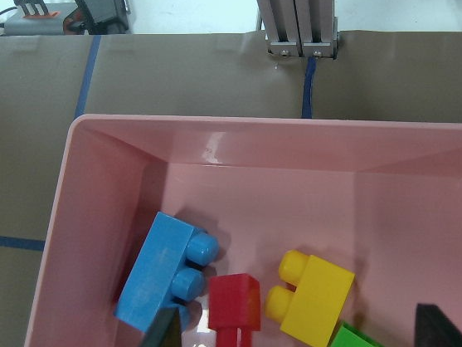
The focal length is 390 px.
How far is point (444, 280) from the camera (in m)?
0.32
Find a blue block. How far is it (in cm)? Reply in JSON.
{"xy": [161, 278], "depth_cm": 32.0}
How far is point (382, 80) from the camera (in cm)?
36.3
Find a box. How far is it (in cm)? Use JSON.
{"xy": [419, 207], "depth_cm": 33.1}
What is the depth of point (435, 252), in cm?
32.1
